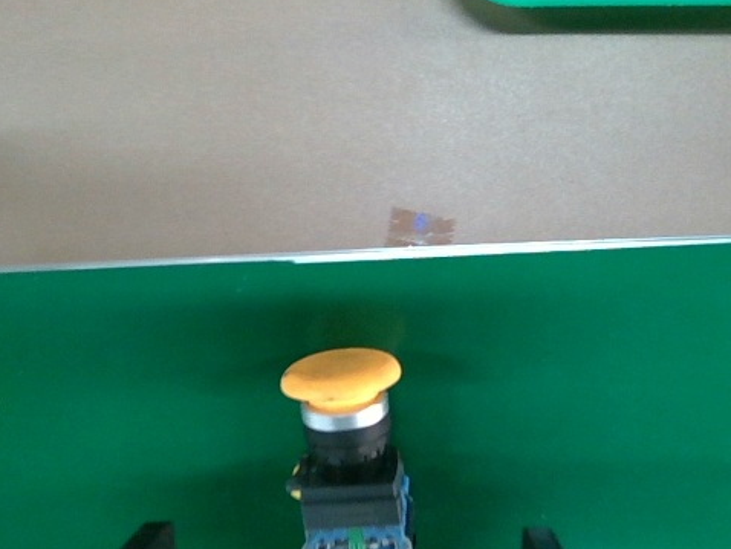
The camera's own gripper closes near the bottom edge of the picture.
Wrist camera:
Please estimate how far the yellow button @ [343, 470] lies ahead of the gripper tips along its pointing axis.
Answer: ~0.016 m
